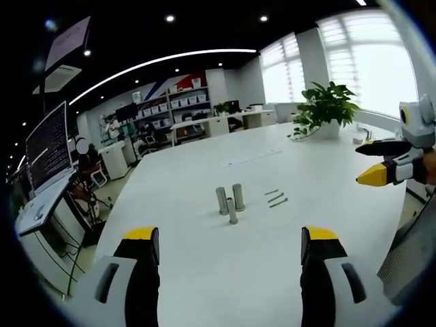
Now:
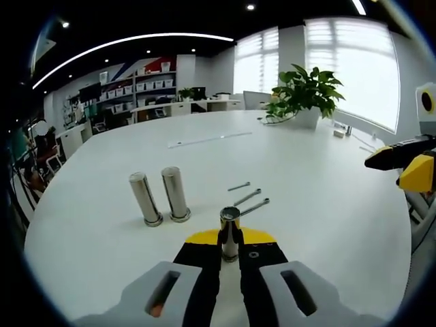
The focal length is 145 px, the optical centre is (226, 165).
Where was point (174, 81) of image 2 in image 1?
[207, 96]
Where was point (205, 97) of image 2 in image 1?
[239, 110]
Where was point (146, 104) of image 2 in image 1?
[183, 120]
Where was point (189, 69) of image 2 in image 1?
[219, 83]
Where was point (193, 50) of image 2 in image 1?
[220, 64]
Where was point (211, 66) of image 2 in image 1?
[240, 78]
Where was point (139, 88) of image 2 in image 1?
[174, 105]
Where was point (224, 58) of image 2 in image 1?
[251, 69]
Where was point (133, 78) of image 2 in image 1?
[166, 96]
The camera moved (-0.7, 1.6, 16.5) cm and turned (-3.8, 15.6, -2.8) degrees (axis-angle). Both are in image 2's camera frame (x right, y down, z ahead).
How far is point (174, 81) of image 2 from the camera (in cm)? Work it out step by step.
Same point in image 1: (207, 96)
Lens distortion: too large to triangulate
Estimated depth: about 438.0 cm
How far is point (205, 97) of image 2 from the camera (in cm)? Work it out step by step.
Same point in image 1: (239, 110)
Lens distortion: too large to triangulate
Estimated depth: about 361.3 cm
